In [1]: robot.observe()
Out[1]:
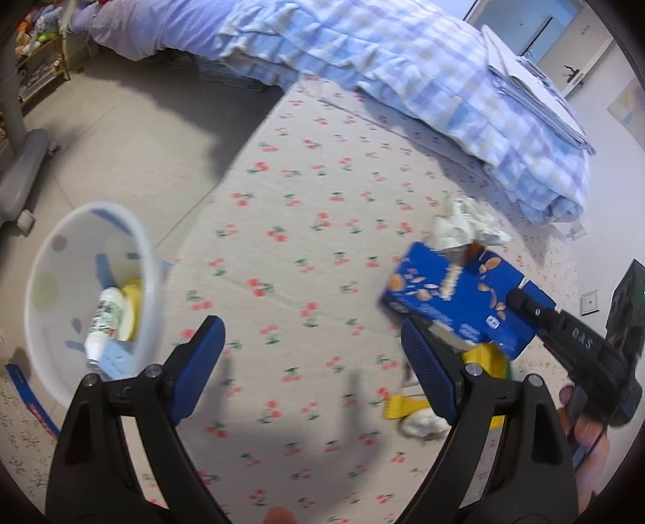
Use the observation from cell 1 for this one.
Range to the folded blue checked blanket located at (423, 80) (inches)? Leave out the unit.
9.3
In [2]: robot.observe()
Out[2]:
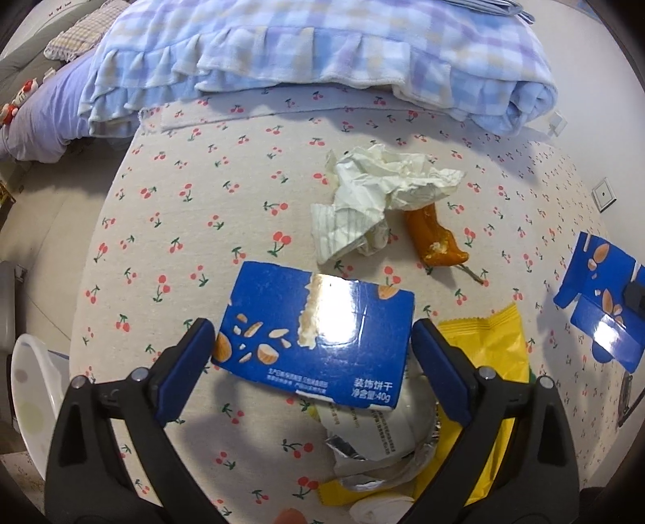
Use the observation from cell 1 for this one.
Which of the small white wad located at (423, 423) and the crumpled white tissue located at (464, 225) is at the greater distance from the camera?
crumpled white tissue
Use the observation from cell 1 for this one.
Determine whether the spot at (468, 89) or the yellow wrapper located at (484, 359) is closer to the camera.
yellow wrapper located at (484, 359)
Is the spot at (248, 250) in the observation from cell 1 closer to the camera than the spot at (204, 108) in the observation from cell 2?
yes
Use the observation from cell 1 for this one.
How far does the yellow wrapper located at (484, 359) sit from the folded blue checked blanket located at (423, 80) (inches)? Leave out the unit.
12.7
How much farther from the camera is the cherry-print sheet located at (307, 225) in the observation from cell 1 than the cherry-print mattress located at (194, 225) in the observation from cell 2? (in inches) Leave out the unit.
1.7
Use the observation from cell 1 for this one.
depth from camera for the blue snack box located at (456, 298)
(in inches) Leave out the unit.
6.8
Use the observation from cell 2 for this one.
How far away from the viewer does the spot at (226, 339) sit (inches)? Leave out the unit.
4.4
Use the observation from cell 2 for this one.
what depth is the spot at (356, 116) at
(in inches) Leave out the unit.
9.1
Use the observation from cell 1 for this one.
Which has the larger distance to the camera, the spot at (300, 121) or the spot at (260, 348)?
spot at (300, 121)
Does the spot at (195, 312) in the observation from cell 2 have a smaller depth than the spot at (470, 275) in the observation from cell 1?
yes
